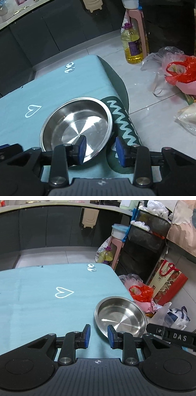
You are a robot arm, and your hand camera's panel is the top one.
<question>I want to know how far the shiny steel bowl at column 76, row 122 is from the oil jug at column 132, row 42.</question>
<answer>1.005 m</answer>
<question>Out of the zigzag at column 123, row 126 and the light blue table at column 21, row 101, which one is the farther away?</question>
<answer>the light blue table</answer>
<question>Point column 192, row 99 is how far from the camera?</question>
<answer>0.686 m</answer>
<question>Can you tell how far point column 100, row 149 is from the camera?</question>
<answer>0.184 m</answer>
<question>Of the oil jug at column 132, row 42 and the shiny steel bowl at column 76, row 122, which sits deeper in the scene?</question>
<answer>the oil jug</answer>
<question>Note to self: check how much farther point column 9, row 82 is from the camera than point column 56, row 154.</question>
<answer>0.986 m</answer>
<question>I'd like the distance from the camera to point column 125, row 35.</question>
<answer>1.100 m</answer>
<question>Could you estimate how far point column 62, row 39 is from the camera?</question>
<answer>1.551 m</answer>
